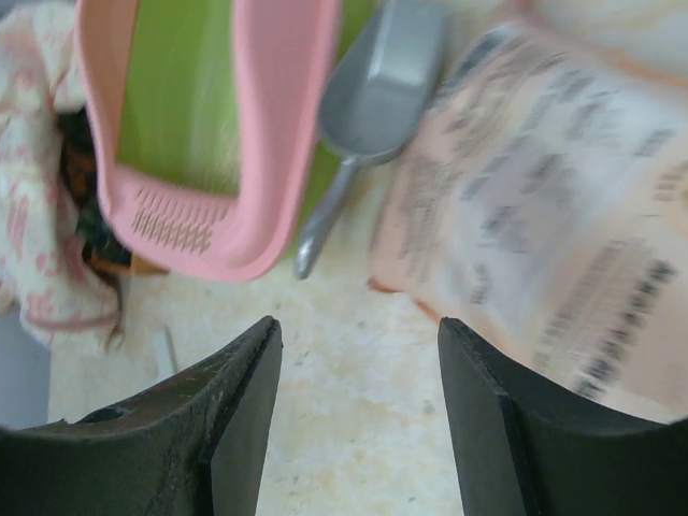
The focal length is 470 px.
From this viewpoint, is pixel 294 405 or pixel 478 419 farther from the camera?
pixel 294 405

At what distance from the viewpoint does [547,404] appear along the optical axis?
7.7 cm

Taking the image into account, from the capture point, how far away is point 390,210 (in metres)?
0.33

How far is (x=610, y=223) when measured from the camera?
9.44 inches

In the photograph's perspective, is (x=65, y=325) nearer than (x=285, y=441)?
No

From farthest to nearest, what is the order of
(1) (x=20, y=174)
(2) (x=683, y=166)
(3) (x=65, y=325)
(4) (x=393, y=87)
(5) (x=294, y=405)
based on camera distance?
(3) (x=65, y=325), (1) (x=20, y=174), (5) (x=294, y=405), (4) (x=393, y=87), (2) (x=683, y=166)

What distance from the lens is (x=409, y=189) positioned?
314 millimetres

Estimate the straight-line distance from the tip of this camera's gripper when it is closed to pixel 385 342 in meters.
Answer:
0.28

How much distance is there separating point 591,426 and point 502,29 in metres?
0.30

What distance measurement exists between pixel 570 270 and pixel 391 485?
10.37 inches

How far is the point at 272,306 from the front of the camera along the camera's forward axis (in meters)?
0.49

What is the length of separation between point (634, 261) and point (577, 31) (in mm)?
200

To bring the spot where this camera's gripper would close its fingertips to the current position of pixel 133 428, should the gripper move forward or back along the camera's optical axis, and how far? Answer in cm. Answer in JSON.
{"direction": "back", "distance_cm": 8.3}

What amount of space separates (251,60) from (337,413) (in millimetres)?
313

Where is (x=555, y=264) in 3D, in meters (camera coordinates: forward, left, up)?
(0.253, -0.119, -0.004)

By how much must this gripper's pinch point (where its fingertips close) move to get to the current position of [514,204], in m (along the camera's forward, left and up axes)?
(0.118, -0.094, 0.053)

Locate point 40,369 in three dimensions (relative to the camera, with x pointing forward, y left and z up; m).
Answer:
(0.790, 0.497, -0.183)

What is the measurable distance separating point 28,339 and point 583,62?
33.89 inches

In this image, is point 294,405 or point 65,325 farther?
point 65,325

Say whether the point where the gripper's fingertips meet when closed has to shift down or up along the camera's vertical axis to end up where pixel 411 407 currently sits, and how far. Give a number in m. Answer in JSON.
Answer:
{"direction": "down", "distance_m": 0.108}

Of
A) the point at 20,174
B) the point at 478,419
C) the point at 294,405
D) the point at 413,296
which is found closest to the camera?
the point at 478,419

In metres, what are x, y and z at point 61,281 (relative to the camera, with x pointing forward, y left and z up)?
(0.565, 0.330, -0.027)

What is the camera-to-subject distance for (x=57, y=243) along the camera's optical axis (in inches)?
21.99

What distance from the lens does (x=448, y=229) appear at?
0.922ft

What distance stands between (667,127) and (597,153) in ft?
0.11

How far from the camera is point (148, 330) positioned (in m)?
0.61

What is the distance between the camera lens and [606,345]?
23.9cm
